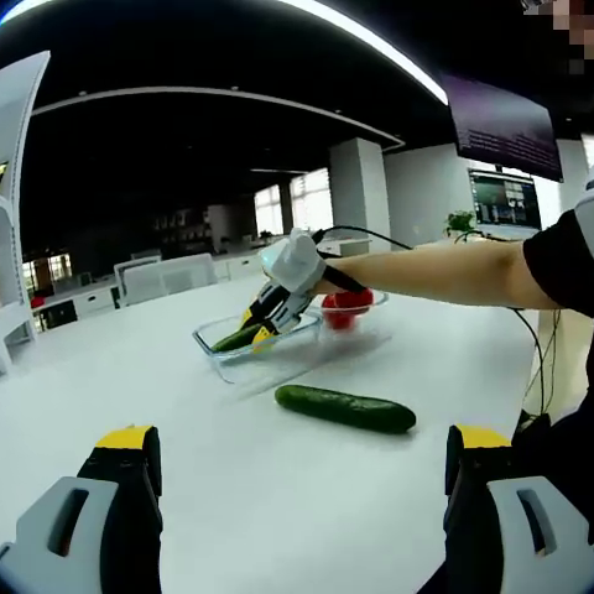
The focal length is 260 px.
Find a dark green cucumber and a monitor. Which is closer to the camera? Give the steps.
Dark green cucumber: at (236, 339), depth: about 41.6 cm
Monitor: at (493, 136), depth: about 56.9 cm
Comparison: 41.6 < 56.9
Answer: dark green cucumber
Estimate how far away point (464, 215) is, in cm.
231.6
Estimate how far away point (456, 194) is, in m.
3.79
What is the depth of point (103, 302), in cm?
181.8
